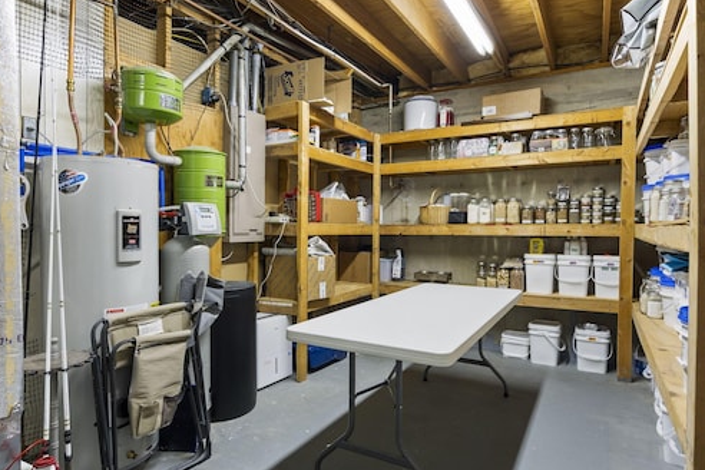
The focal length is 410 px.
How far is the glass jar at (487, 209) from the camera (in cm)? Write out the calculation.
Endpoints: (486, 197), (486, 224)
Physical size ≈ 24.6 cm
Size in pixels = 224 − 197 = 27 px
Depth = focal length × physical size / size in pixels = 410 × 24.6 / 27 = 373.6 cm
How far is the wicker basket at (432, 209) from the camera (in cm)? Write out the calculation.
Endpoints: (435, 189), (435, 225)
Physical size ≈ 35.0 cm
Size in pixels = 225 − 189 = 36 px
Depth = focal length × physical size / size in pixels = 410 × 35.0 / 36 = 398.6 cm
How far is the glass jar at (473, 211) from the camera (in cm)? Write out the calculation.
Endpoints: (474, 196), (473, 224)
Physical size ≈ 26.1 cm
Size in pixels = √((474 − 473)² + (224 − 196)²) = 28 px
Depth = focal length × physical size / size in pixels = 410 × 26.1 / 28 = 382.2 cm
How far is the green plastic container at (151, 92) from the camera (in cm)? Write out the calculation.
Endpoints: (120, 95), (183, 95)
Physical size ≈ 32.6 cm
Size in pixels = 183 − 120 = 63 px
Depth = focal length × physical size / size in pixels = 410 × 32.6 / 63 = 212.2 cm
